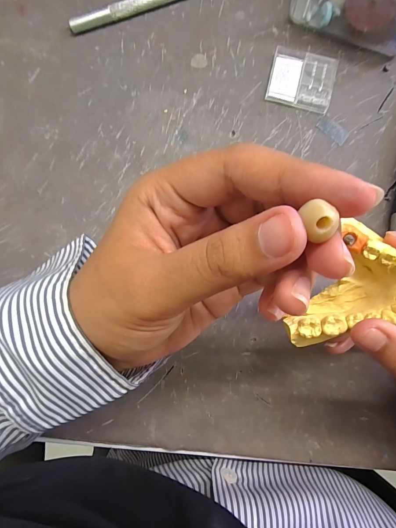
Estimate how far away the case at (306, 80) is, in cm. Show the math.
Edge pixels: (270, 73), (333, 87)
Actual span ≈ 4.5 cm
Span in the image = √((333 - 270)² + (87 - 73)²) = 65 px
Focal length ≈ 300 px
Depth = focal length · actual span / span in the image = 300 · 4.5 / 65 = 20.8 cm
